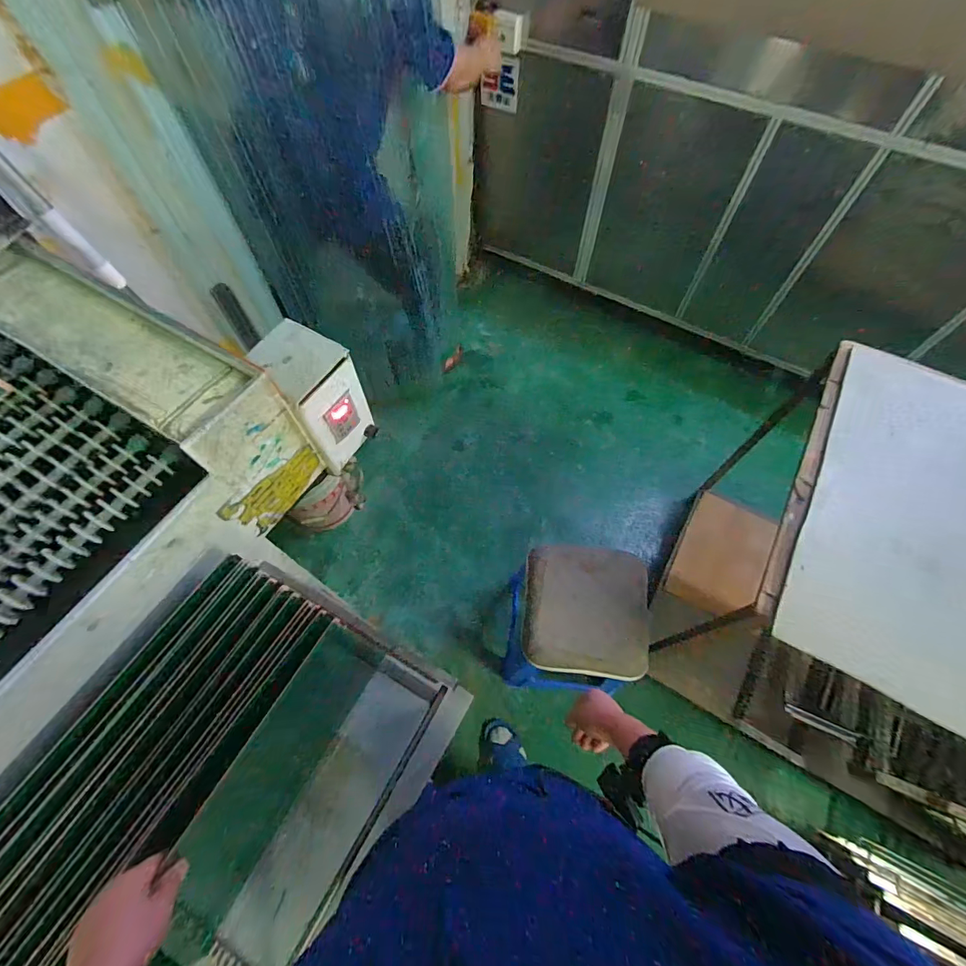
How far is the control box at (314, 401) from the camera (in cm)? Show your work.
Endpoints: (277, 324), (363, 443)
Physical size ≈ 25.4 cm
Size in pixels = √((363 - 277)² + (443 - 324)²) = 147 px
Focal length ≈ 440 px
Depth = focal length × physical size / size in pixels = 440 × 25.4 / 147 = 76.0 cm
